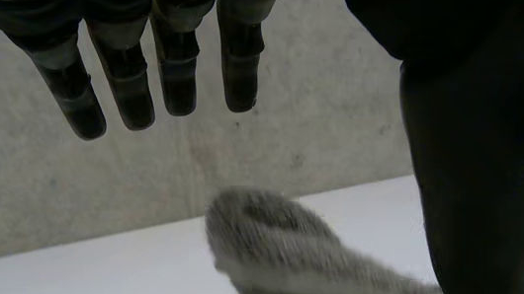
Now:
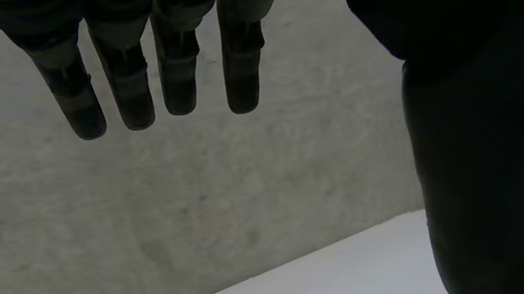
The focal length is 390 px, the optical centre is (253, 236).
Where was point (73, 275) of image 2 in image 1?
[127, 165]
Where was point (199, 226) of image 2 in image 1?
[248, 140]
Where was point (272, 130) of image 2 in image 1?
[339, 54]
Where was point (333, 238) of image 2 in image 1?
[375, 177]
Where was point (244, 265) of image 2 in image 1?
[283, 187]
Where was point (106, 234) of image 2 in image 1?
[161, 132]
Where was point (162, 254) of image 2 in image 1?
[209, 160]
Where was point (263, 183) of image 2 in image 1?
[318, 109]
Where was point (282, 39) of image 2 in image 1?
out of view
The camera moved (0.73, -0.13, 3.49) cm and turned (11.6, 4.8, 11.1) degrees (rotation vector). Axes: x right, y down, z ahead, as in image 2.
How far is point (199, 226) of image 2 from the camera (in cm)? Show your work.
Same point in image 1: (248, 140)
Lens distortion: small
Corrected for the turn = (248, 140) rotated by (-11.6, -4.8, -11.1) degrees = (205, 226)
Parallax in x = 205 − 199 = 6 px, too small to triangulate
Depth by eye ≈ 67.5 cm
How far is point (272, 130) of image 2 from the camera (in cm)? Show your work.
Same point in image 1: (339, 54)
Lens distortion: small
Corrected for the turn = (339, 54) rotated by (-11.6, -4.8, -11.1) degrees = (274, 135)
Parallax in y = 135 − 130 = 5 px, too small to triangulate
Depth by eye ≈ 74.3 cm
